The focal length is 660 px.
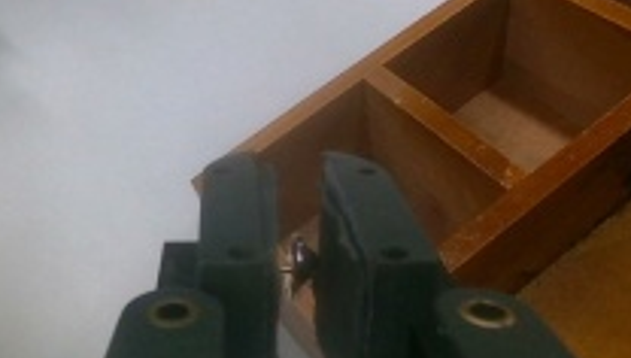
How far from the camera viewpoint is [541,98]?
247mm

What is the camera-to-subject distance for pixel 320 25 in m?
0.294

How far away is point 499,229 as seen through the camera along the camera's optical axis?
0.167 m

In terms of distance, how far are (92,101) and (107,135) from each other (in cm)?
2.4

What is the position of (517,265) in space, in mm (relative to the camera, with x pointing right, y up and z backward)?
(55, -24, -193)

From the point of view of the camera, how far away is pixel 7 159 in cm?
27.7

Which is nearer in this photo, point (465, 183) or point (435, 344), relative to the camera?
point (435, 344)

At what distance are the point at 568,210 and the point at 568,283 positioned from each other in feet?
0.093

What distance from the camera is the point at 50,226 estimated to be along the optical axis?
0.826 feet

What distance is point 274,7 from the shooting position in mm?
307

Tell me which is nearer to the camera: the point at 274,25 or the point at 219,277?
the point at 219,277

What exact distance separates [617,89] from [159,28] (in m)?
0.199

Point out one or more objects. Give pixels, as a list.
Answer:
- small metal catch (301, 256)

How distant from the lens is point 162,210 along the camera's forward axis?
24.8 centimetres

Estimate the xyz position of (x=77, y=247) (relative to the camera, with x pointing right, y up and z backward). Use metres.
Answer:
(-0.091, -0.026, -0.244)

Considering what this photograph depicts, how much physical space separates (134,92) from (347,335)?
23.0 centimetres

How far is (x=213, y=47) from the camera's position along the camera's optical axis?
0.977 feet

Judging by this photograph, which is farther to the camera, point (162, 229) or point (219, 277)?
point (162, 229)
